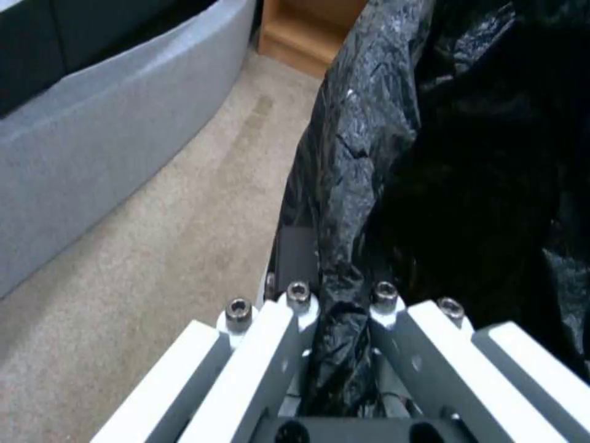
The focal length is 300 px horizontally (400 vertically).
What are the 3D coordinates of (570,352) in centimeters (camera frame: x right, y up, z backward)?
(18.5, -6.6, -20.4)

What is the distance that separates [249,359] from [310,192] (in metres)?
0.07

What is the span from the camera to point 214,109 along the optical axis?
76.5 cm

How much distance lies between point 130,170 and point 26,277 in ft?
0.62

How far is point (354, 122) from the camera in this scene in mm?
109

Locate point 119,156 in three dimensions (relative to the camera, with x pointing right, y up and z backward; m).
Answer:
(-0.291, 0.080, -0.498)

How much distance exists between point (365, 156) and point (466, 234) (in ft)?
0.54

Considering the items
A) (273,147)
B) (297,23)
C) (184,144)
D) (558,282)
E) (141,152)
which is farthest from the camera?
(297,23)

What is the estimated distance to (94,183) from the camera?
0.47 metres

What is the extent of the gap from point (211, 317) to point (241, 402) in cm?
44.6

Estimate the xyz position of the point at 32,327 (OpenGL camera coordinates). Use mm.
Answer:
(-346, -105, -394)

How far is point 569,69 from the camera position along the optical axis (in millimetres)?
168

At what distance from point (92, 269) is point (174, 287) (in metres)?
0.12

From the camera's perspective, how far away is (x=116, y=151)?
487 millimetres

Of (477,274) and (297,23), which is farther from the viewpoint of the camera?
(297,23)

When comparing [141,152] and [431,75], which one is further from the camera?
[141,152]

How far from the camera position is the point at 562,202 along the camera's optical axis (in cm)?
20.6

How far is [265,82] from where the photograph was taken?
933mm

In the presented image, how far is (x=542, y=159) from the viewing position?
7.99 inches

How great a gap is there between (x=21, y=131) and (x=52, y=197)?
0.08m

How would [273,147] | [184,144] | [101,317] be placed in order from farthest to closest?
[273,147] → [184,144] → [101,317]

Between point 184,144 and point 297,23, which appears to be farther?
point 297,23

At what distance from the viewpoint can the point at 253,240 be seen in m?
0.59
